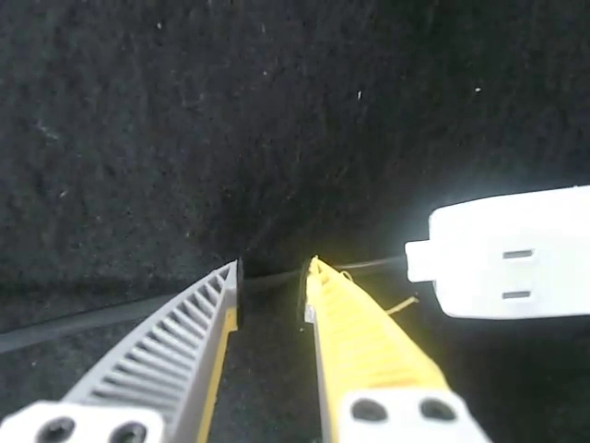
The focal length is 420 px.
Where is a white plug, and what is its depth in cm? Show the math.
Position in the image: (507, 256)
Opposite edges: (496, 197), (503, 319)
Apparent size = √((503 − 496)² + (319 − 197)²) = 122 px
Real size ≈ 3.2 cm
Distance = focal length × real size / apparent size = 420 × 3.2 / 122 = 11.0 cm
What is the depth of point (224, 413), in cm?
13.1
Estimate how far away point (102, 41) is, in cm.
10.8
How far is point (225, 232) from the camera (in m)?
0.119
